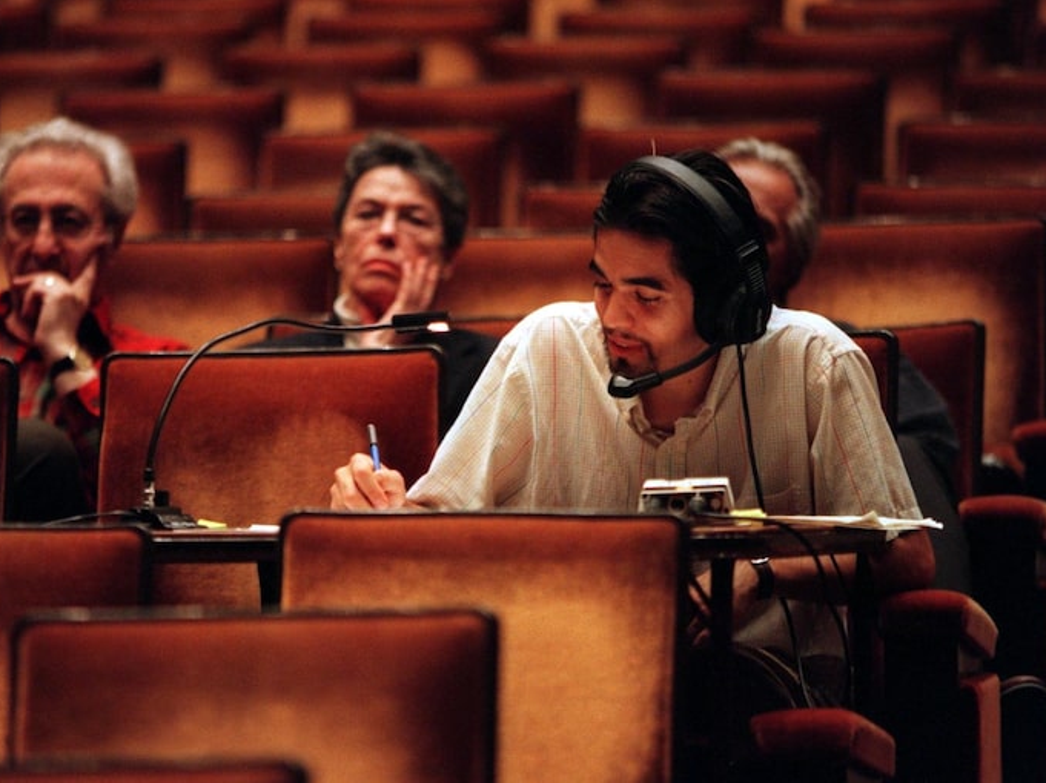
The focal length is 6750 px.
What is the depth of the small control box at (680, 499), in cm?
1009.8
